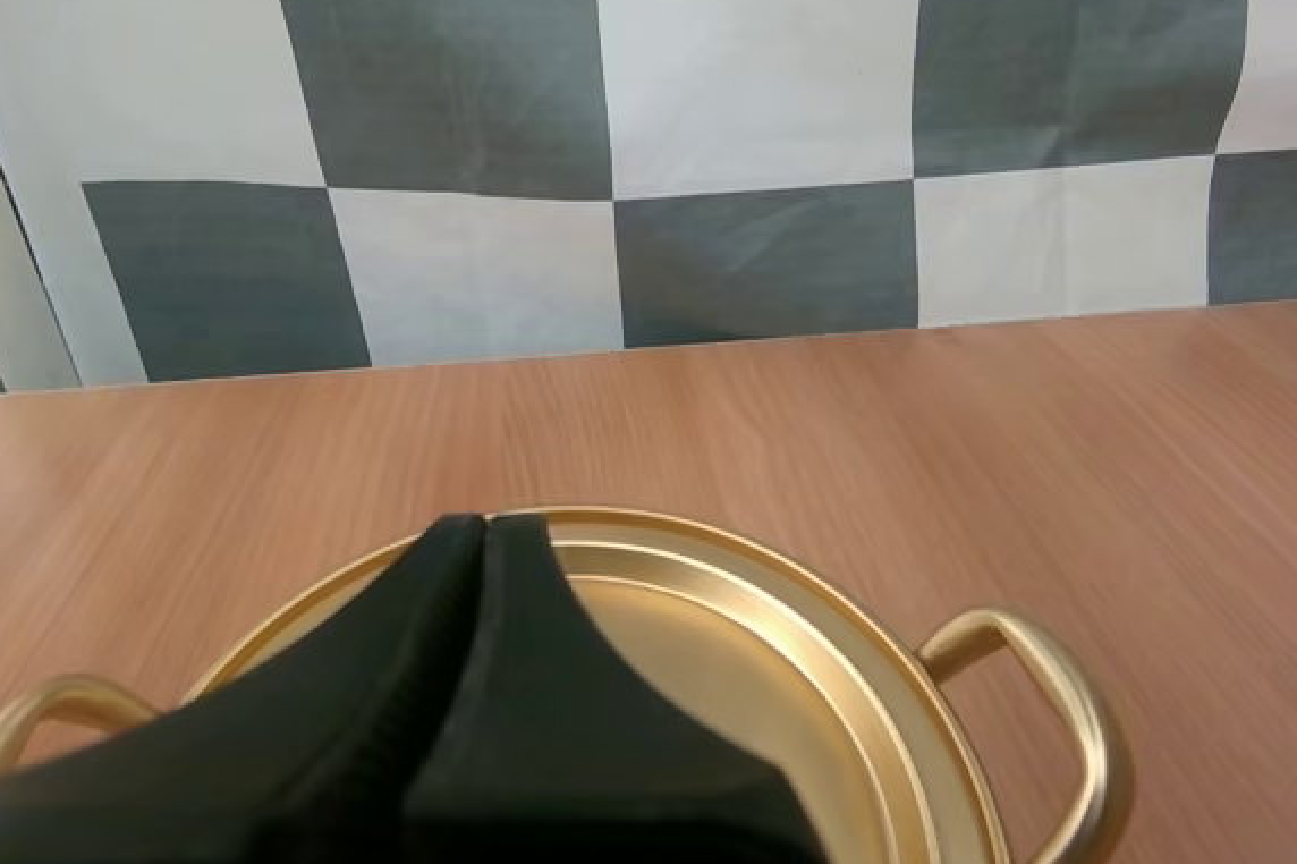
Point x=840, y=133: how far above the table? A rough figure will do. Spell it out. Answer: Ten centimetres.
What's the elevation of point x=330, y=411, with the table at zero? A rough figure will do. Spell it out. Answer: Zero centimetres.
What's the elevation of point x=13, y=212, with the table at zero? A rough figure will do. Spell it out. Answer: Seven centimetres.
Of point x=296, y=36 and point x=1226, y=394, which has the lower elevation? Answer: Point x=1226, y=394.
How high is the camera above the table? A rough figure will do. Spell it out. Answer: Twenty-three centimetres.
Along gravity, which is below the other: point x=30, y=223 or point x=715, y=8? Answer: Point x=30, y=223.
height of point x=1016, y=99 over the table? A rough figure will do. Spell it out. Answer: Eleven centimetres.
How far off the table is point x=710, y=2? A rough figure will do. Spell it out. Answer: Sixteen centimetres.
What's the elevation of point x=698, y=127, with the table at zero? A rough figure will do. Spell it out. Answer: Eleven centimetres.
